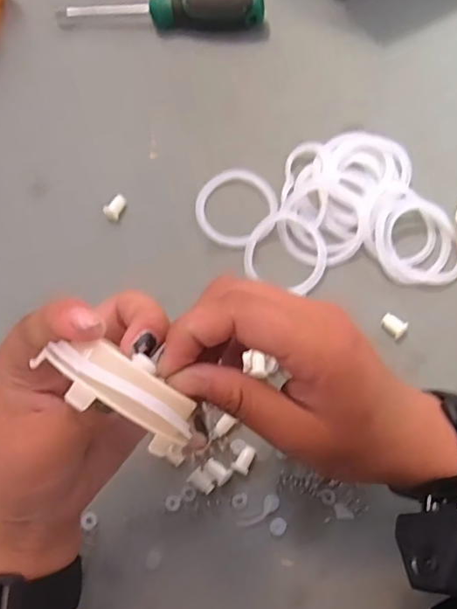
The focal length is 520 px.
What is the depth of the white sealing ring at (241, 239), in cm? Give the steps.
Opposite edges: (194, 208), (278, 208)
Real span ≈ 5.8 cm
Apparent span = 278 − 194 = 84 px
Depth = focal length × real span / apparent span = 520 × 5.8 / 84 = 35.9 cm
